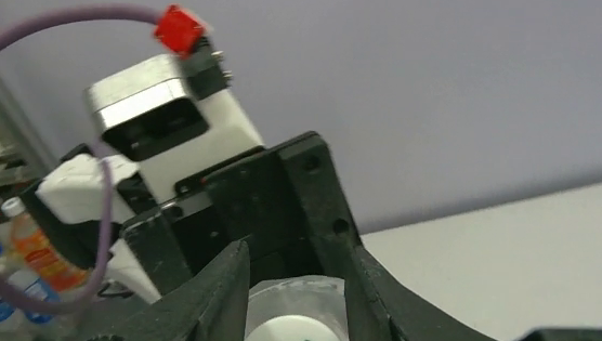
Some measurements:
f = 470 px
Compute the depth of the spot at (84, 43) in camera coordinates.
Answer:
0.621 m.
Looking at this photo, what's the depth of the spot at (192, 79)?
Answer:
0.202 m.
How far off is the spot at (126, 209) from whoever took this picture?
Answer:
0.408 m.
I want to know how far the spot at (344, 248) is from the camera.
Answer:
0.216 m.
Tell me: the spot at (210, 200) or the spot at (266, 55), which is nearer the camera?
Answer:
The spot at (210, 200).
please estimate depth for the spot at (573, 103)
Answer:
0.752 m.
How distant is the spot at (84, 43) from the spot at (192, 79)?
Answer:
0.497 m.
